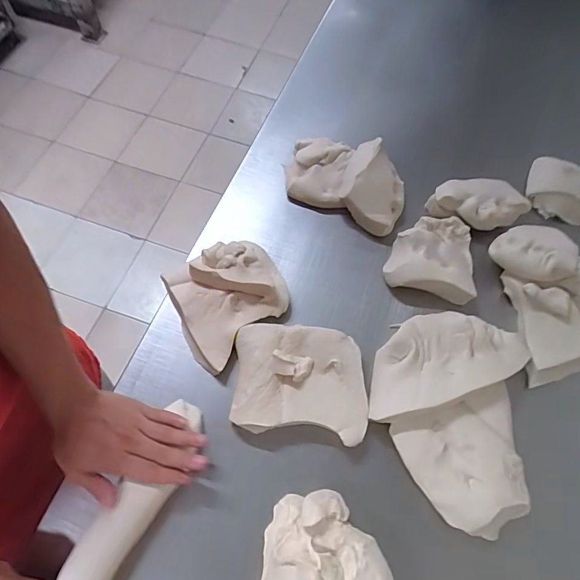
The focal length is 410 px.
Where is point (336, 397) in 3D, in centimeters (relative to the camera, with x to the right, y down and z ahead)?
(5.6, 12.9, 49.2)

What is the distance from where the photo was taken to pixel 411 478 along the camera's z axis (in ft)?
1.524

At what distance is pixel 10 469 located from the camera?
48.4cm

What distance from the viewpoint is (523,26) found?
87.5cm

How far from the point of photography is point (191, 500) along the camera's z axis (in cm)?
46.0

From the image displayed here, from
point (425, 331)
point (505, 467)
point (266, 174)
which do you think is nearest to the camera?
point (505, 467)

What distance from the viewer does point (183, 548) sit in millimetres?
442

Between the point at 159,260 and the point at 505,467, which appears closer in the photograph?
the point at 505,467

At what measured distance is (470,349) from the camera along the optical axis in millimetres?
509

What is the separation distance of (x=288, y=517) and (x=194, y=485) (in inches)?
4.48

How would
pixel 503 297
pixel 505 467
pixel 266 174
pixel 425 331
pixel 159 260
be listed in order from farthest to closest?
pixel 159 260, pixel 266 174, pixel 503 297, pixel 425 331, pixel 505 467

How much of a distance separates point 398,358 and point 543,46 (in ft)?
2.772

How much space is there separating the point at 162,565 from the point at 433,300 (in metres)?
0.449

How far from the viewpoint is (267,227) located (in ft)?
2.083

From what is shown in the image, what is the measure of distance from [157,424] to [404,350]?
302 mm

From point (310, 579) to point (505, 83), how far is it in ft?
3.772

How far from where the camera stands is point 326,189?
620mm

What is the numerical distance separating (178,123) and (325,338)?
1728 millimetres

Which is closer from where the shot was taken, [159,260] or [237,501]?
[237,501]

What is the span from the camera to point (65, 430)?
0.448 meters

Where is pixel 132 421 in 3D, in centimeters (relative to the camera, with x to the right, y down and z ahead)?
(-17.7, 14.8, 46.4)

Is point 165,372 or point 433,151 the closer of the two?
point 165,372

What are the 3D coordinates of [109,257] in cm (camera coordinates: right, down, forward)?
(-70.3, -12.9, 160.5)
